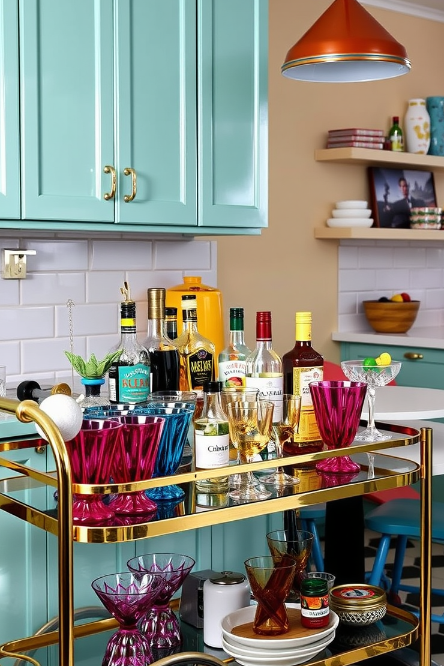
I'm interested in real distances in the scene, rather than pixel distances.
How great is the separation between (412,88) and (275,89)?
960mm

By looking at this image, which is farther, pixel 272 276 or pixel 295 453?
pixel 272 276

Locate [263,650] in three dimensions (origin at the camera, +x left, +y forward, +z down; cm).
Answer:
(-9, 199, 67)

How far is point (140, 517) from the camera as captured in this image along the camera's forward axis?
176 centimetres

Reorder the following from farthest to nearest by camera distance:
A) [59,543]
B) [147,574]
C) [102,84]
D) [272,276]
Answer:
1. [272,276]
2. [102,84]
3. [147,574]
4. [59,543]

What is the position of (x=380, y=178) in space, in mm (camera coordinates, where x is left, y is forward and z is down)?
(-761, 4565, -743)

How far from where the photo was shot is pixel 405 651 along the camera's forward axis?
114 inches

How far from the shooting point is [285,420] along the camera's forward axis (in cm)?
227

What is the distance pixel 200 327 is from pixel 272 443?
107cm

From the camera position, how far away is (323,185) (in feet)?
14.3

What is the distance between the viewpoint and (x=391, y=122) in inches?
182

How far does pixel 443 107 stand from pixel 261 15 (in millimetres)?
1926

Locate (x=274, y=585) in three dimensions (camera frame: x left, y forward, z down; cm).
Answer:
(-11, 205, 55)

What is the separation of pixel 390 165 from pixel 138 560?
9.78ft

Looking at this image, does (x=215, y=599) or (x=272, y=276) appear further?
(x=272, y=276)

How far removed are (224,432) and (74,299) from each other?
4.07 feet

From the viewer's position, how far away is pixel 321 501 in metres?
1.98

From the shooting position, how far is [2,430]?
2.30 m

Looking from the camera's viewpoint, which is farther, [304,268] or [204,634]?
[304,268]

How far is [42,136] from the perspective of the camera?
2550 mm

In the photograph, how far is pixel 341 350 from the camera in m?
4.50

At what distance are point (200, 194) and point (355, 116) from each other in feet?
5.97

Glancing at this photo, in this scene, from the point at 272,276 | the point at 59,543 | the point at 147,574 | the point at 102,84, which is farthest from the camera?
the point at 272,276
